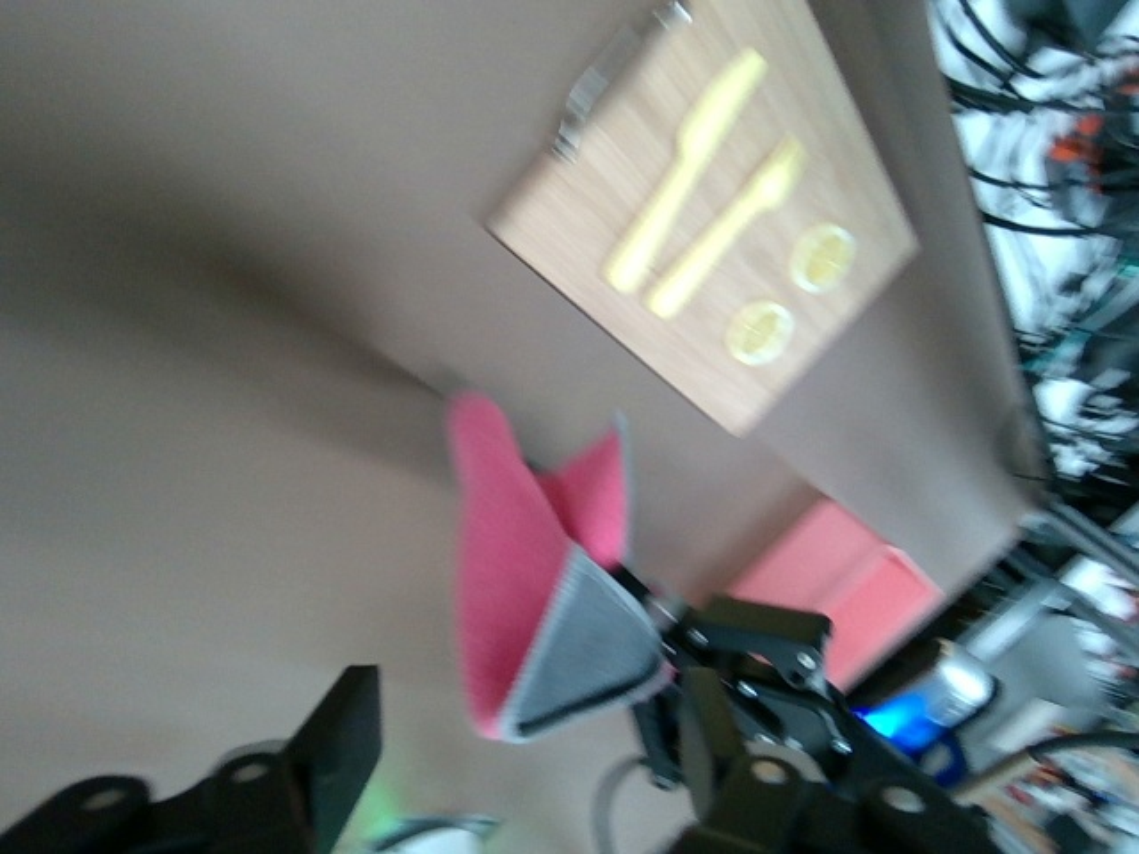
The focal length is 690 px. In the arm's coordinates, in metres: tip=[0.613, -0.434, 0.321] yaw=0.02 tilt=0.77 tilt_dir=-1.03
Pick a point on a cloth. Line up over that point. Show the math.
Cloth: at (518, 552)
Where the gripper would land: (298, 199)
Error right in the image: about 0.040 m
Error up in the image: about -0.109 m
Image right, in the arm's axes = (cos(yaw), sin(yaw)) = (cos(0.02), sin(0.02)) = (1.000, 0.020)
Image up, in the arm's axes = (-sin(yaw), cos(yaw)) = (-0.020, 1.000)
Move = error right * image right + error up * image up = 0.040 * (1.000, 0.020) + (-0.109) * (-0.020, 1.000) = (0.042, -0.108) m
Goal = tip + move = (0.613, -0.434) + (0.042, -0.108) = (0.655, -0.542) m
Distance to move = sqrt(0.042^2 + (-0.108)^2) = 0.116 m
Lined up to begin with (within 0.02 m)? 0.116 >= 0.02, so no
